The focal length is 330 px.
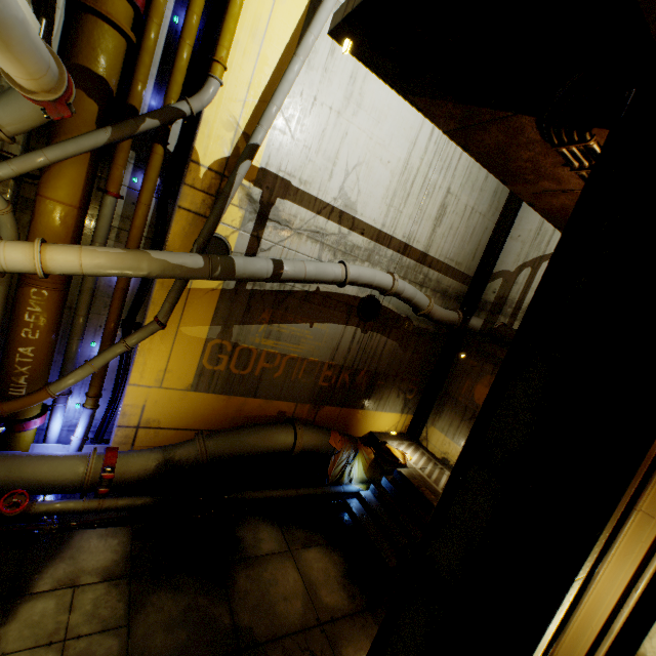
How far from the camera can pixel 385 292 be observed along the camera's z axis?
851 cm

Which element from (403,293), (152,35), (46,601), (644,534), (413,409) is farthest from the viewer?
(413,409)

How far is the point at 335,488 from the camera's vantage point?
9.15 m

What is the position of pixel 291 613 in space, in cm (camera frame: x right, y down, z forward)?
(-64, 503, 579)

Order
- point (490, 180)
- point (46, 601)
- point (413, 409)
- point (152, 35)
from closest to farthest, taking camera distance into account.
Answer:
1. point (46, 601)
2. point (152, 35)
3. point (490, 180)
4. point (413, 409)

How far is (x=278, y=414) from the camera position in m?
9.45

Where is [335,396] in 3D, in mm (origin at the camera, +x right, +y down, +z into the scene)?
(240, 2130, 10250)

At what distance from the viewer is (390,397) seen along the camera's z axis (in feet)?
37.5

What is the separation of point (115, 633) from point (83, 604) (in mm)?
681

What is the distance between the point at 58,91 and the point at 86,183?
209 centimetres

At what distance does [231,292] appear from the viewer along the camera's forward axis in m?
7.75

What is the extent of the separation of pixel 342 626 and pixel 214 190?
28.7 feet

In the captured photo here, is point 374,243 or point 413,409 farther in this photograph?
point 413,409

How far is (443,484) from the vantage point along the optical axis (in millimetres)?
9648

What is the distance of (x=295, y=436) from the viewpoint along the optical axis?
27.7ft

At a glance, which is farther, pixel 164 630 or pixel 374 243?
pixel 374 243

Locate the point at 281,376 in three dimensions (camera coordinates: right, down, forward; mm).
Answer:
(-1295, 1352, 9109)

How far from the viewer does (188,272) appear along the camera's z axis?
605 cm

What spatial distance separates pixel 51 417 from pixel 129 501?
2.47 m

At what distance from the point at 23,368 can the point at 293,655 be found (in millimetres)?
6848

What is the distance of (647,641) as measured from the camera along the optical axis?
17.5 ft

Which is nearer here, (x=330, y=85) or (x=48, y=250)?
(x=48, y=250)

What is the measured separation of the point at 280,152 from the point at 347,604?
9.40 meters
